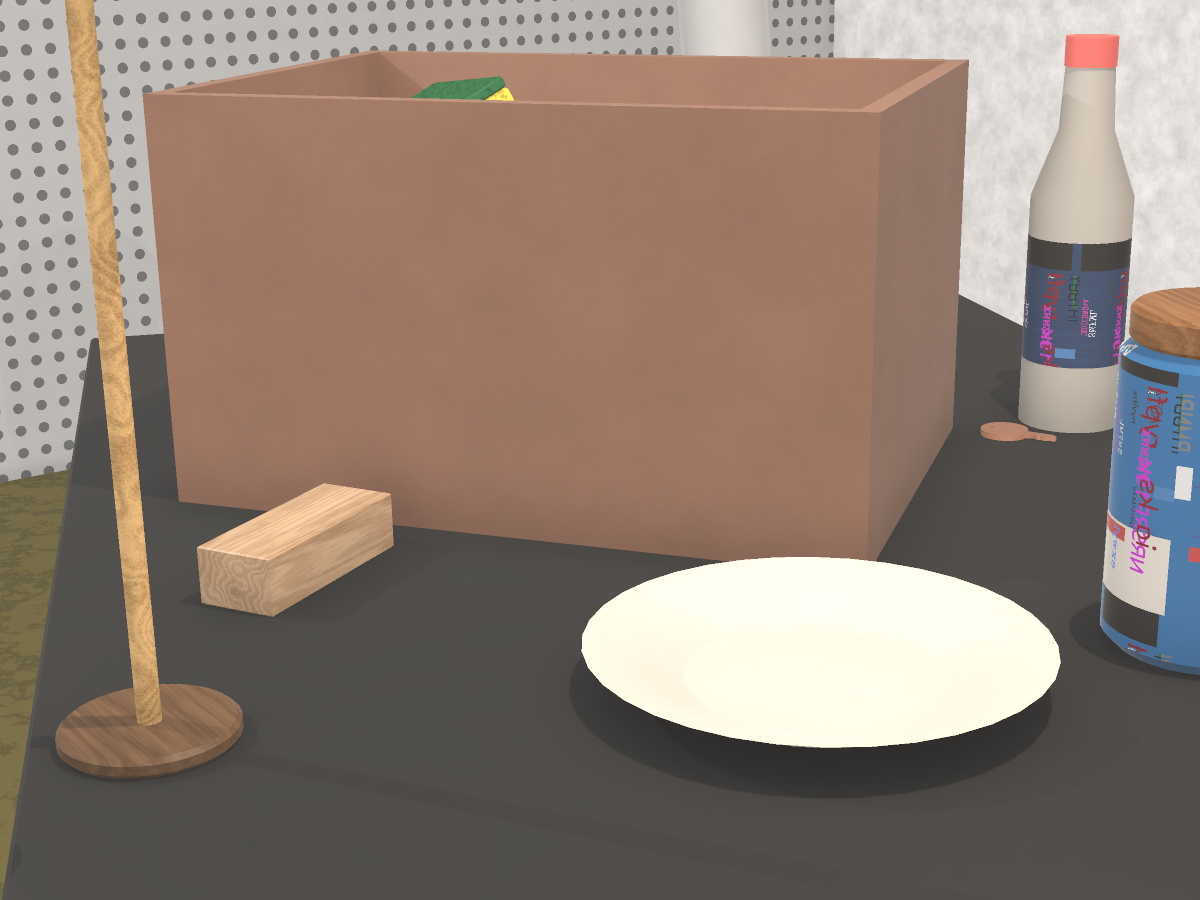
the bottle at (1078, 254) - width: 5.8 cm
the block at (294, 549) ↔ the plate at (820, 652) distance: 24.8 cm
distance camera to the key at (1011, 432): 107.5 cm
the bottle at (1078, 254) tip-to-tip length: 23.3 cm
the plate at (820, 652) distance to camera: 77.0 cm
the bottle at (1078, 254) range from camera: 105.3 cm
